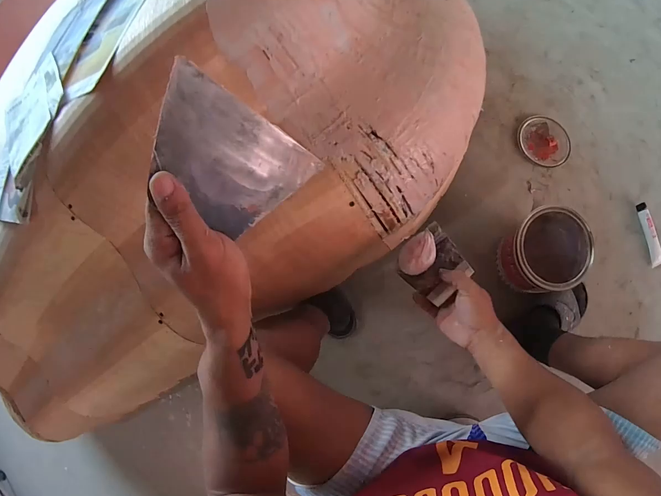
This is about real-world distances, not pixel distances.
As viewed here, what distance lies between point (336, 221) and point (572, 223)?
19.07 inches

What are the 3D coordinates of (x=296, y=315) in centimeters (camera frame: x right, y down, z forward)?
(-6.6, 12.6, 63.1)

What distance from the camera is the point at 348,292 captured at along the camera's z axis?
0.781 meters

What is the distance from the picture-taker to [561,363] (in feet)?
1.618

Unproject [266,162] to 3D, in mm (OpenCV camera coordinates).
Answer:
(-50, -63, 249)

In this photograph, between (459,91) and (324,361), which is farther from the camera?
(324,361)

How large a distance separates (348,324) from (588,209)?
65.2 cm

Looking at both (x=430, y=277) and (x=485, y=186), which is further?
(x=485, y=186)

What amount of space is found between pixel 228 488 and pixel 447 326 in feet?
1.210

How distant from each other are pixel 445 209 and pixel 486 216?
102 millimetres

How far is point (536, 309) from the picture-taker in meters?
0.656

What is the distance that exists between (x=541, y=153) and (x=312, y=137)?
620mm

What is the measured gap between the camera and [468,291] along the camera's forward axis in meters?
0.446

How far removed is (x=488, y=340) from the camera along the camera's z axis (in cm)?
40.5

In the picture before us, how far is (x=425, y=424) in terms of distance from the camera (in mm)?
455

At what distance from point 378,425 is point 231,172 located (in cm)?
36.8

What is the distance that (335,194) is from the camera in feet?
1.454

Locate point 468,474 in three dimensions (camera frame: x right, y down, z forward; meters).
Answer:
(0.136, 0.254, 0.292)

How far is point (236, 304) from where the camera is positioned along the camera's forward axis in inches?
9.61

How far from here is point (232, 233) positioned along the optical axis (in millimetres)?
254
